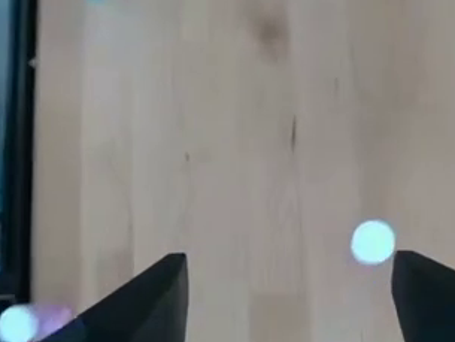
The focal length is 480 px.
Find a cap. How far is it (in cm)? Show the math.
Pixel: (375, 242)
Edge pixels: (349, 242), (396, 242)
Apparent size = 396 - 349 = 47 px
Real size ≈ 2.9 cm
Distance = focal length × real size / apparent size = 480 × 2.9 / 47 = 29.6 cm
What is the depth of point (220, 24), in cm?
41.5
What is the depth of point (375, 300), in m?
0.354
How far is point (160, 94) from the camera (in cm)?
41.6
